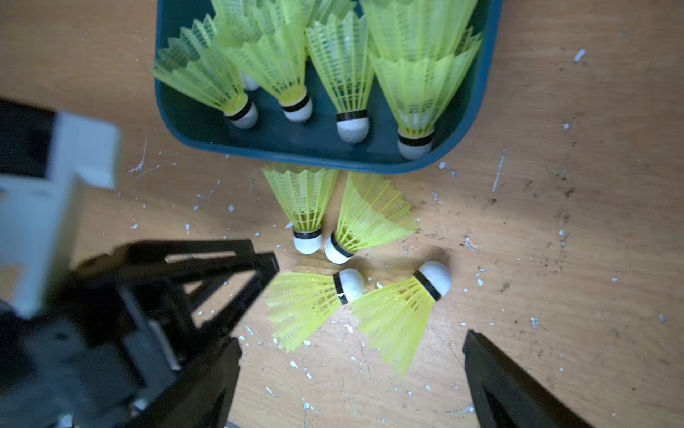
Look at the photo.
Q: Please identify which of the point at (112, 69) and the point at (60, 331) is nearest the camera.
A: The point at (60, 331).
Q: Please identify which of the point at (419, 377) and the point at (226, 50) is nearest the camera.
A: The point at (226, 50).
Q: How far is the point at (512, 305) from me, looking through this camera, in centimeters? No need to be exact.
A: Around 19 cm.
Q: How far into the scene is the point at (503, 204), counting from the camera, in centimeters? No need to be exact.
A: Around 18 cm.
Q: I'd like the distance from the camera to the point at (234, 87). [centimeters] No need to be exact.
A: Around 20 cm.
